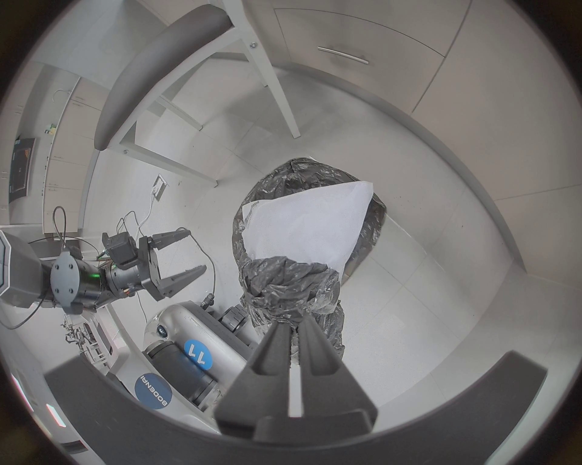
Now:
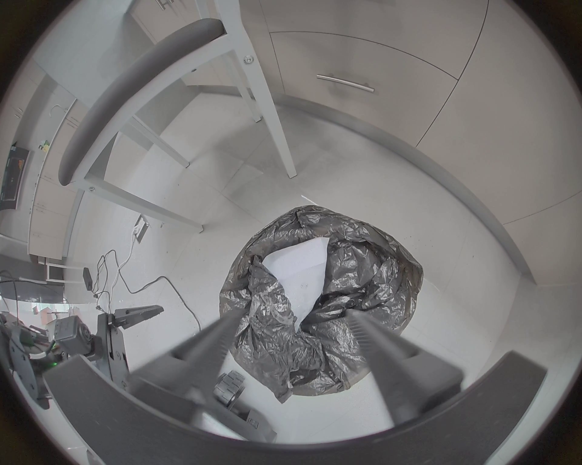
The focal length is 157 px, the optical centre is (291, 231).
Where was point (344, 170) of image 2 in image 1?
[344, 133]
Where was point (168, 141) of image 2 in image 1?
[181, 106]
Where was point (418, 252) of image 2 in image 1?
[406, 211]
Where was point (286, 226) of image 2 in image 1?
[283, 172]
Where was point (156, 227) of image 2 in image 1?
[174, 185]
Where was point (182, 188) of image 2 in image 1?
[196, 149]
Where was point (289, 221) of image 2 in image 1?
[285, 169]
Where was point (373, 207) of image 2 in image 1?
[367, 167]
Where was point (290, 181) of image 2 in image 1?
[295, 141]
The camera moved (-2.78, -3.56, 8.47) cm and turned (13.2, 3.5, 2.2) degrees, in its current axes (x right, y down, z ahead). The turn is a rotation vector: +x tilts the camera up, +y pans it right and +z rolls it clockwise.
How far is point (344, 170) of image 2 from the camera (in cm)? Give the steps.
Match in image 1: (344, 133)
Lens distortion: too large to triangulate
Estimated depth ≈ 46.4 cm
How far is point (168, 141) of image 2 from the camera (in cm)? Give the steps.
Match in image 1: (181, 106)
Lens distortion: too large to triangulate
Estimated depth ≈ 68.3 cm
